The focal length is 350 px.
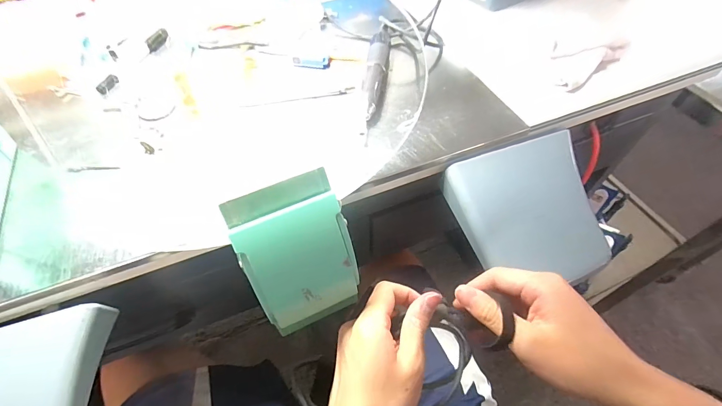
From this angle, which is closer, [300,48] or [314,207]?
[314,207]

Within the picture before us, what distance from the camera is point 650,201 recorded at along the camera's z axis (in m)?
1.545

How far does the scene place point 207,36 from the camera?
0.482 meters

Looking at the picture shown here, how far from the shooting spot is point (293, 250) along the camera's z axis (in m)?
0.237

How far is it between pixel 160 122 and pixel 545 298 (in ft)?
1.281

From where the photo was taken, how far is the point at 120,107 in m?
0.399

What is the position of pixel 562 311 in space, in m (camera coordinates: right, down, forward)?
(0.140, 0.075, 0.243)

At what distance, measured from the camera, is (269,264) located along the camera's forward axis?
23.3 cm

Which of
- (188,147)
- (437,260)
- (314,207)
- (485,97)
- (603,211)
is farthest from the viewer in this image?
(603,211)

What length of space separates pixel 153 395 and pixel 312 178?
16.37 inches

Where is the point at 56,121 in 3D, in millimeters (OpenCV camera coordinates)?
(-325, -87, 373)

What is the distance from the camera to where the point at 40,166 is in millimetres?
330

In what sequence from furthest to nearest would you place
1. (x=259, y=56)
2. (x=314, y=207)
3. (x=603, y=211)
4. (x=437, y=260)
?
1. (x=603, y=211)
2. (x=437, y=260)
3. (x=259, y=56)
4. (x=314, y=207)

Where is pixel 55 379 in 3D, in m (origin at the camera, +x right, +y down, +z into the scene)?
(-0.223, 0.129, 0.255)

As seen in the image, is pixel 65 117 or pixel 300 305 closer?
pixel 300 305

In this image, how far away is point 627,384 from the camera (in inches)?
8.68

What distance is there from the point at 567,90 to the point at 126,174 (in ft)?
1.590

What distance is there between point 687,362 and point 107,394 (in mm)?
1418

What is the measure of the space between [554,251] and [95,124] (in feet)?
1.628

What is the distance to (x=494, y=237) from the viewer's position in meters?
0.340

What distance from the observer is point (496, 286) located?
0.913 ft

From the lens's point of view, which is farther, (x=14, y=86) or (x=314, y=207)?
(x=14, y=86)

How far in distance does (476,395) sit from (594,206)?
809 mm
